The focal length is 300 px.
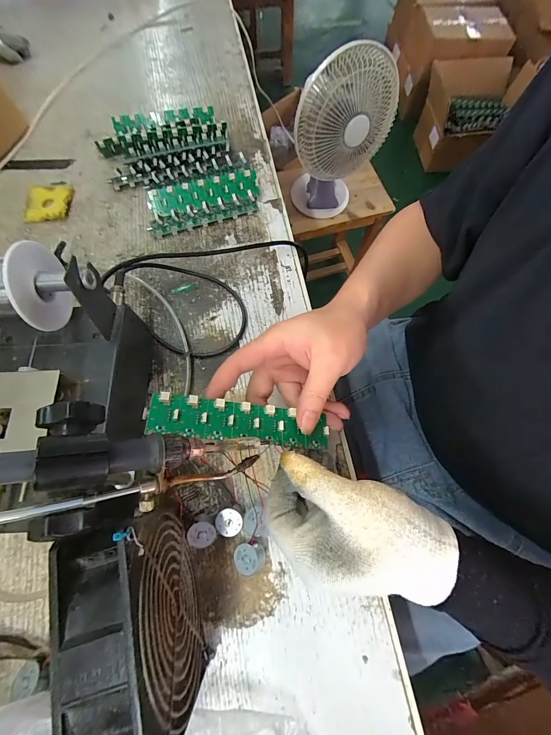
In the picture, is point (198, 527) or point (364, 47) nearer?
point (198, 527)

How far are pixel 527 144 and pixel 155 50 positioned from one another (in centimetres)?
59.3

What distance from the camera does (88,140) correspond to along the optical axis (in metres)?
0.439

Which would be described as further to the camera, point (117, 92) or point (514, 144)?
point (117, 92)

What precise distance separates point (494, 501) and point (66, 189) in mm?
645

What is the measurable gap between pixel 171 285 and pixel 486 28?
162.5 centimetres

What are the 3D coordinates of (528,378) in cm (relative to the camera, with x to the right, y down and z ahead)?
(21.7, 0.9, 26.1)

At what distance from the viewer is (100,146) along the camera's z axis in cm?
40.5

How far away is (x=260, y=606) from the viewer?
0.830 feet

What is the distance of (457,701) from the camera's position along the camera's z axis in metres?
0.488

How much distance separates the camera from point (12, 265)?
211mm

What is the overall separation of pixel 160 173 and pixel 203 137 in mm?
76

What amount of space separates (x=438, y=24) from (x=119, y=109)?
134.4 cm

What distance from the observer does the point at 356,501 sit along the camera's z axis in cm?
19.0

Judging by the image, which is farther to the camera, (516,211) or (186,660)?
(516,211)

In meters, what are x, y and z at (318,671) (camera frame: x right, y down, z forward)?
(0.034, 0.238, 0.237)

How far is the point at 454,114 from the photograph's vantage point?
1.180 metres

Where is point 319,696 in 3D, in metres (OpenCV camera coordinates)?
(0.034, 0.252, 0.232)

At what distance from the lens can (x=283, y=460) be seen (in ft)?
0.722

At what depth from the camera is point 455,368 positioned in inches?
13.42

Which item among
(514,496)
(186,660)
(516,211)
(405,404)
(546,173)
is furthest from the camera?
(405,404)

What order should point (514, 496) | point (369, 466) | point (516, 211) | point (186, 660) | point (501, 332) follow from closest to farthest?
point (186, 660) → point (516, 211) → point (501, 332) → point (514, 496) → point (369, 466)

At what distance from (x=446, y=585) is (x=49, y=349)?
33.5cm
